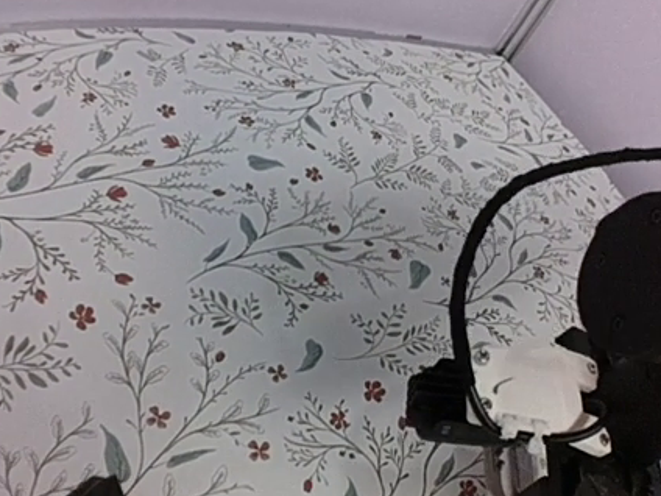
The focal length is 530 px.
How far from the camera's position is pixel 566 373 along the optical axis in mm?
232

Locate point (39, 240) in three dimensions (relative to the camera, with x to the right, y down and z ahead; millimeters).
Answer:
(-196, -4, 324)

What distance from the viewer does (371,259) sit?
428mm

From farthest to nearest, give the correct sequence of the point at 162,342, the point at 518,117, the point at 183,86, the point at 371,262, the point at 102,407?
the point at 518,117 > the point at 183,86 > the point at 371,262 > the point at 162,342 > the point at 102,407

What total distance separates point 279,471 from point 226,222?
187 millimetres

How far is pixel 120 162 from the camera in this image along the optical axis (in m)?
0.389

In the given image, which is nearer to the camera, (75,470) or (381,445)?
(75,470)

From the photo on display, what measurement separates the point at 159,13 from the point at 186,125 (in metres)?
0.192

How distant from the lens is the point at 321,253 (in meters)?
0.412

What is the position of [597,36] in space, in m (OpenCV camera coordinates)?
(0.431, -0.342, 0.741)

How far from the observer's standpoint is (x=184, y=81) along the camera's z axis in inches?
18.70

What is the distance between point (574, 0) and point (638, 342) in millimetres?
817

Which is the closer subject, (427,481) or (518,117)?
(427,481)

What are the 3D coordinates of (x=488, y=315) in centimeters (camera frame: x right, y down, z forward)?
(13.5, 5.8, 44.1)

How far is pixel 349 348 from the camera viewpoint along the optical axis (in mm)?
368

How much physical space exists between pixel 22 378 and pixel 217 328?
129 mm

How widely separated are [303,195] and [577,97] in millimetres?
596

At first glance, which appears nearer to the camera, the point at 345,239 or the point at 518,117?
the point at 345,239

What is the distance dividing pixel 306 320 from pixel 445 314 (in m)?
0.122

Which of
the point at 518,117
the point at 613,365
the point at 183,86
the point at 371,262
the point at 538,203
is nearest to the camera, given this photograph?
the point at 613,365

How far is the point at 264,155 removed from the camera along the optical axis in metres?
0.455

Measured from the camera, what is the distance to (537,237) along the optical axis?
21.20 inches

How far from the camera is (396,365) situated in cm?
37.4
